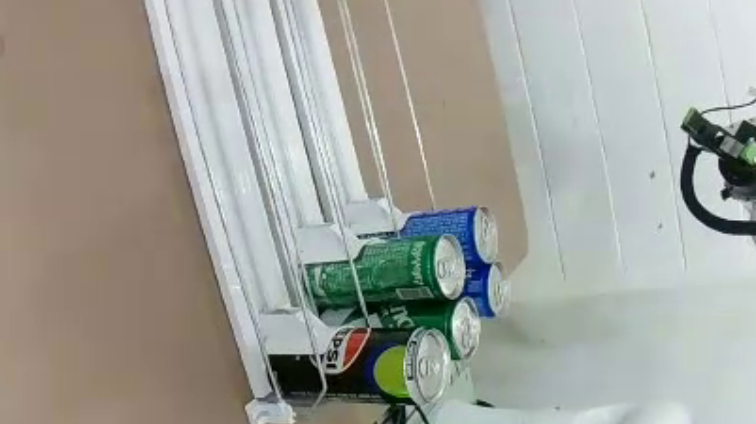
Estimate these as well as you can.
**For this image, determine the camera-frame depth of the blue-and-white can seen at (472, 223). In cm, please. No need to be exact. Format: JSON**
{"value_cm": 58}

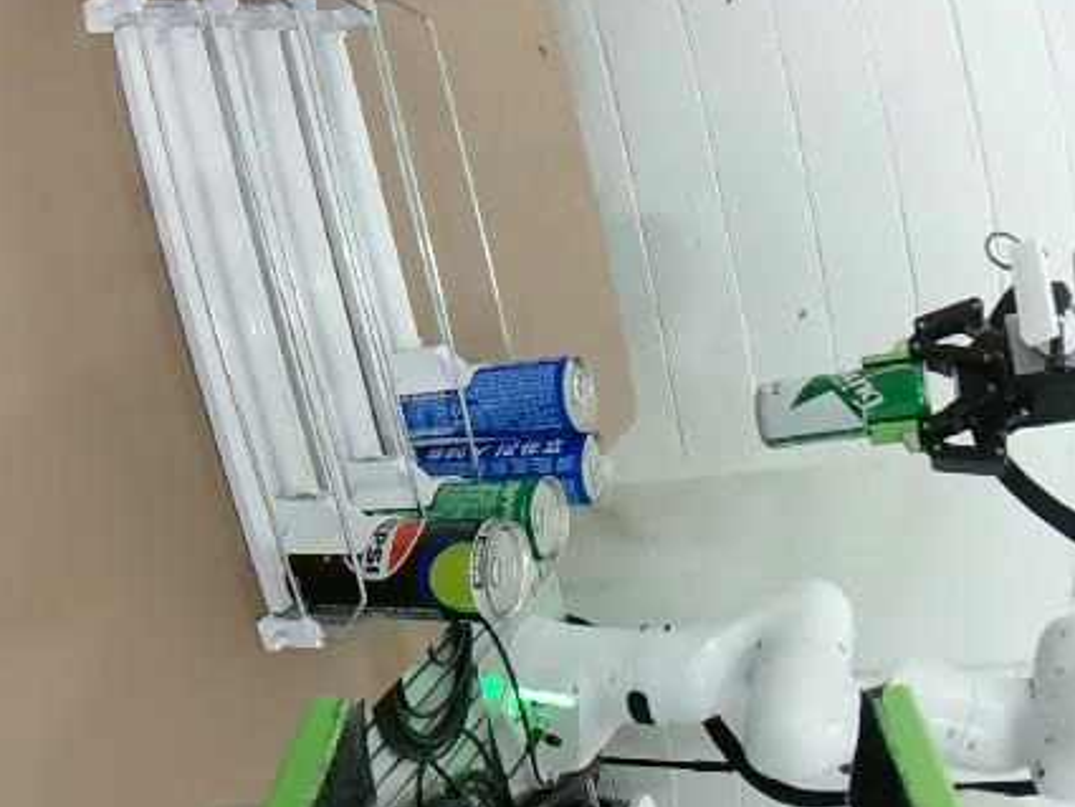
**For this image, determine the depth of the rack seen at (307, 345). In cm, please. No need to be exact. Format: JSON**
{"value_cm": 56}

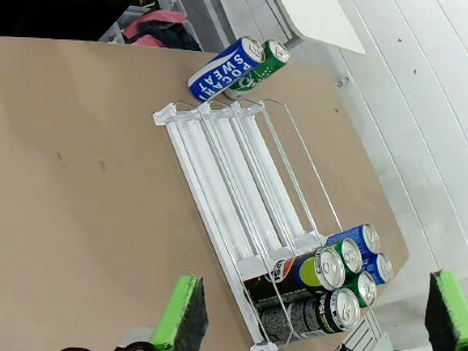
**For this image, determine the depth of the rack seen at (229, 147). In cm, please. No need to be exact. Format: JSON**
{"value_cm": 69}

